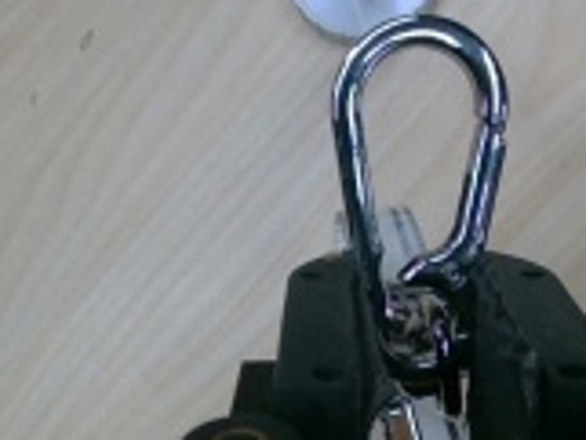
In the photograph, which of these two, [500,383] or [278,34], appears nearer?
[500,383]

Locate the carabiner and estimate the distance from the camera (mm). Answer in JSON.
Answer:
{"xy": [420, 154], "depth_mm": 305}

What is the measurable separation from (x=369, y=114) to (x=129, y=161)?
10.0cm

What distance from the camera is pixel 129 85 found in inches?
13.05

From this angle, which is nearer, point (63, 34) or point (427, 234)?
point (427, 234)

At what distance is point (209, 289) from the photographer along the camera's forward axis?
12.63 inches

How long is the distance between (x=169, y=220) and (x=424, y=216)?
0.10 meters

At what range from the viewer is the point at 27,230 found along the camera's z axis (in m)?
0.34

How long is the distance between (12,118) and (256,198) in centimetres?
11.0

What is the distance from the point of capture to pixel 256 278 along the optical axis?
31.7cm

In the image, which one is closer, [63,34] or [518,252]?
[518,252]

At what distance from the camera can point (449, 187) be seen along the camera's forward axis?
302 millimetres

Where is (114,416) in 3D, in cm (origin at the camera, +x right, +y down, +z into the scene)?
(-7.3, 8.1, 32.7)

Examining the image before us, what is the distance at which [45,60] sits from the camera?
339 millimetres

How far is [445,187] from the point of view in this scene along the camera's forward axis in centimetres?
30.3

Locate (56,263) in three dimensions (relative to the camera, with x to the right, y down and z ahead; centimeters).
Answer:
(-9.7, 1.9, 33.5)

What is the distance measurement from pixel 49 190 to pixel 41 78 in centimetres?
4.7

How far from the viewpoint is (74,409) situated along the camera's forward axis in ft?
1.08
